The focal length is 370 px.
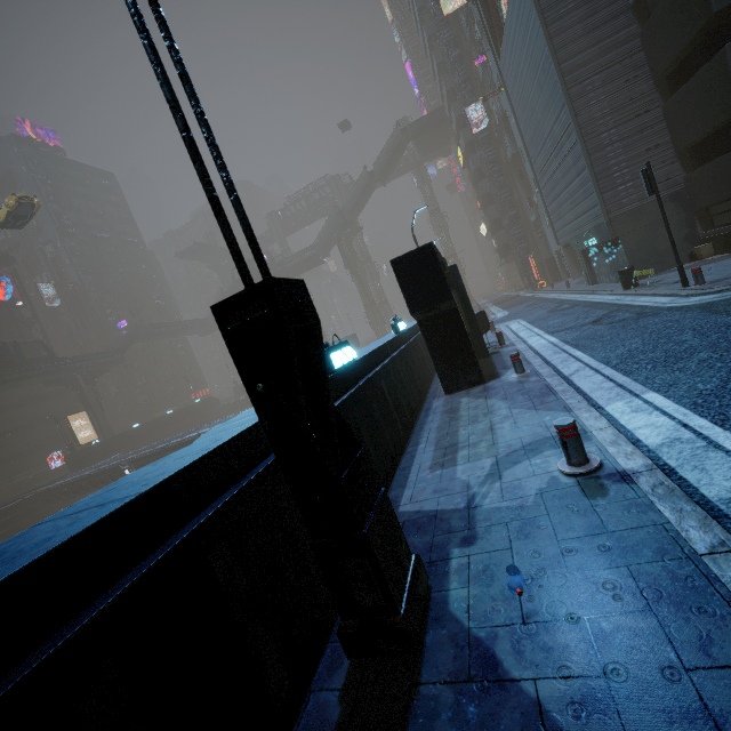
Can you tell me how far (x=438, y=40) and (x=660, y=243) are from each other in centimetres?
3813

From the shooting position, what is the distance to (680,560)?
2713 millimetres

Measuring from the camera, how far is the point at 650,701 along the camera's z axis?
1.98 metres

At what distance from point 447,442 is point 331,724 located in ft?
15.2

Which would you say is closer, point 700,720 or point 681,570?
point 700,720

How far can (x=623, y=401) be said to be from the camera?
5.58 metres

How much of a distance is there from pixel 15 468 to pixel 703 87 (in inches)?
2560

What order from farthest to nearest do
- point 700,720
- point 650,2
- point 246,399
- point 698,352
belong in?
point 246,399 > point 650,2 > point 698,352 > point 700,720

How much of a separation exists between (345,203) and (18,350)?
146ft

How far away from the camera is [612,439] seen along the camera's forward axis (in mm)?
4621

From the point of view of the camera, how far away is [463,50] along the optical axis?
40.0 m

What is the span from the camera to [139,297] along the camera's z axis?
67.9m

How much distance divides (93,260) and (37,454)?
33.7 metres

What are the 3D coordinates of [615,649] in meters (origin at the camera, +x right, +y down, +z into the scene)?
(1.57, 1.79, 2.30)

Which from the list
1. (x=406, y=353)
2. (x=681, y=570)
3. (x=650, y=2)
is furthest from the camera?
(x=650, y=2)

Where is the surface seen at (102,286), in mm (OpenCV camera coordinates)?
(-44749, -13493, 62125)

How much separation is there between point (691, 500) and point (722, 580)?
92cm

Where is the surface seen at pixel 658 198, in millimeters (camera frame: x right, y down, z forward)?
(8892, -5079, 11094)

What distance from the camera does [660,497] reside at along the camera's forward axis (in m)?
3.36

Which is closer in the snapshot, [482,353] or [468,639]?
[468,639]

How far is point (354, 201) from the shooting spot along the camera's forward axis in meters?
55.9

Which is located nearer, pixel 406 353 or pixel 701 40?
pixel 406 353

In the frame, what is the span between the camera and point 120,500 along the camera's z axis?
2350 mm
